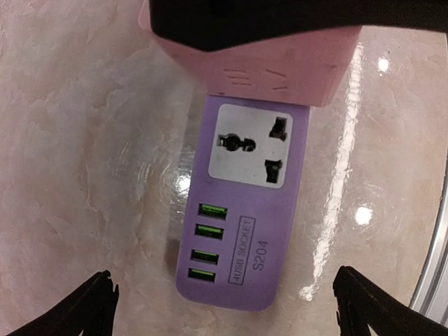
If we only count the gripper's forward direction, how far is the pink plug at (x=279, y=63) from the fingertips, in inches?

0.7 inches

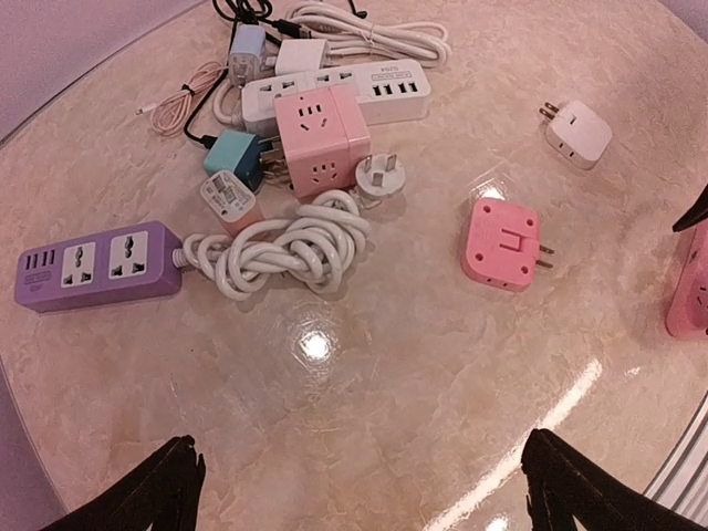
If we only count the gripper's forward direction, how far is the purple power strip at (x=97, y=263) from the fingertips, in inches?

6.4 inches

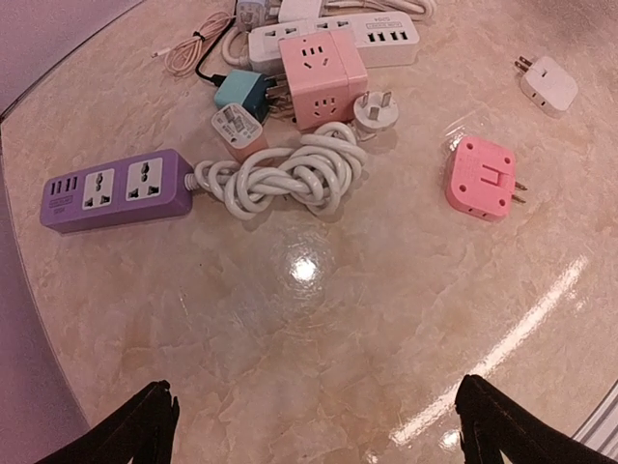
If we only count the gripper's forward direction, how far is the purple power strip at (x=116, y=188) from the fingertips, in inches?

7.1 inches

